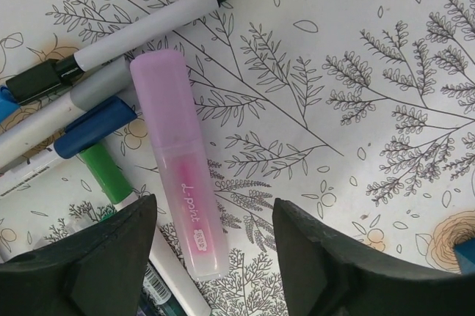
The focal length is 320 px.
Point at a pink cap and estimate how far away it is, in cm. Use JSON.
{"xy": [159, 67], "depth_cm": 13.2}
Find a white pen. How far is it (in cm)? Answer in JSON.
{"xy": [110, 79], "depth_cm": 14.0}
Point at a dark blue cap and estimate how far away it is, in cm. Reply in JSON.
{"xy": [112, 114], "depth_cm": 14.5}
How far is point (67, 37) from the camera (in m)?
0.144
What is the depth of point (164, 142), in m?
0.144
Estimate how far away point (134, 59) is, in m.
0.132
